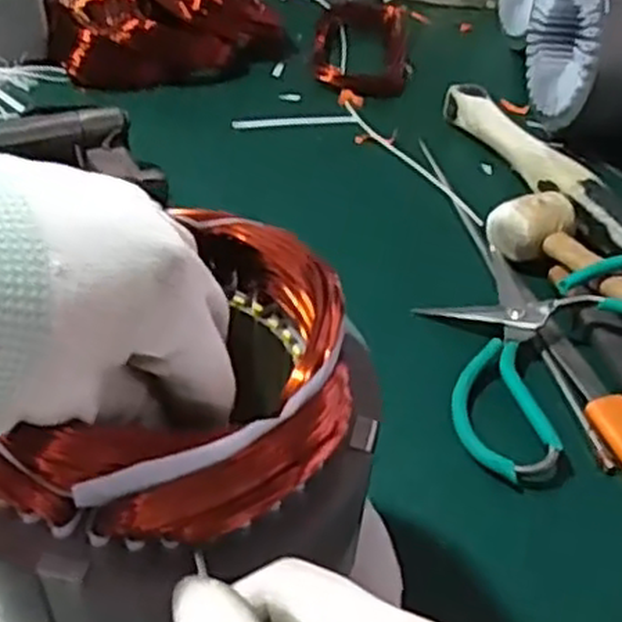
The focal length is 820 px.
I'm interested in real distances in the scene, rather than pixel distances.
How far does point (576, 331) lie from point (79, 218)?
15.86 inches

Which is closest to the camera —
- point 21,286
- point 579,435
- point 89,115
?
point 21,286

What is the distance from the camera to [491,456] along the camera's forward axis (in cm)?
44.5

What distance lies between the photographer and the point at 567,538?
0.424 meters

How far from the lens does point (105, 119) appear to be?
61.9 cm

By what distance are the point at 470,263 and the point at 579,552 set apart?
27.7cm

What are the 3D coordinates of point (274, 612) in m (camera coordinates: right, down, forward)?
(-0.010, 0.083, 0.223)

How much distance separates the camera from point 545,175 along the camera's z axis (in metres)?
0.631

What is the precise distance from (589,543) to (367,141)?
40.5 centimetres

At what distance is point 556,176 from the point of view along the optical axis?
0.622 m

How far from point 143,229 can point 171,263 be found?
0.011m

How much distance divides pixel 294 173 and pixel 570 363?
310 millimetres

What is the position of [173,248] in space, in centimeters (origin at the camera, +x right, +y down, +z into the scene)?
(-3.6, -1.6, 22.1)

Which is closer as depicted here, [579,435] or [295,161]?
[579,435]

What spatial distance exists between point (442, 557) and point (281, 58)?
0.565 m

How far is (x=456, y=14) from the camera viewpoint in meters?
0.913

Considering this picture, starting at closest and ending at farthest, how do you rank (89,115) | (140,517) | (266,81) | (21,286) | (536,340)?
(21,286)
(140,517)
(536,340)
(89,115)
(266,81)

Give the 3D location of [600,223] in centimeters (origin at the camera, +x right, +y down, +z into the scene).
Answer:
(20.3, -6.1, 57.4)

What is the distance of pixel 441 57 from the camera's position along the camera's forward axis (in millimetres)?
863

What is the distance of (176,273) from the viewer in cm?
22.5

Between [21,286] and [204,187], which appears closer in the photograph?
[21,286]

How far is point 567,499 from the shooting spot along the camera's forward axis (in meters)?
0.440

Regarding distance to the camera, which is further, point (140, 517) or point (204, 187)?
point (204, 187)
